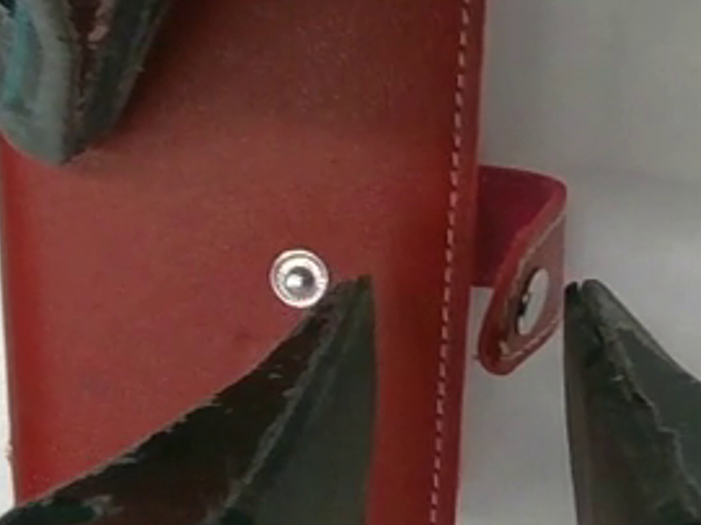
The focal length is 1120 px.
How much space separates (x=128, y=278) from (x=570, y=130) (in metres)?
0.07

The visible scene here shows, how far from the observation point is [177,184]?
0.17 metres

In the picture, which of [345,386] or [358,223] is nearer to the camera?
[345,386]

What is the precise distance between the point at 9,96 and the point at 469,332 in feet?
0.24

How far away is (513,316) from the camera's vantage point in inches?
6.50

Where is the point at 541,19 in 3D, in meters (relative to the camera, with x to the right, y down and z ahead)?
(0.032, -0.040, 0.180)

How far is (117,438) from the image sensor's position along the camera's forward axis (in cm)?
18.1

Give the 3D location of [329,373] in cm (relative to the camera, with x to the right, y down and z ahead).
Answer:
(-0.2, 1.0, 10.9)

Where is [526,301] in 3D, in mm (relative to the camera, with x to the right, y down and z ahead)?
(27, 6, 170)

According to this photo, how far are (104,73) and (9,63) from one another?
1.2cm

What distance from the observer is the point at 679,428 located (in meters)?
0.09

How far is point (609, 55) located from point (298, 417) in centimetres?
10.6

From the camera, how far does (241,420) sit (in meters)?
0.10

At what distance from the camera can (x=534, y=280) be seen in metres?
0.17

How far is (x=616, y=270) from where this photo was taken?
0.19 m

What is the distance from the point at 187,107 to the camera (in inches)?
6.49

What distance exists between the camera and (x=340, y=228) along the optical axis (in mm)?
165

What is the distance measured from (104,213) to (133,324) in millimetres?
18

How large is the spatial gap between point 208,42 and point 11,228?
0.04 m
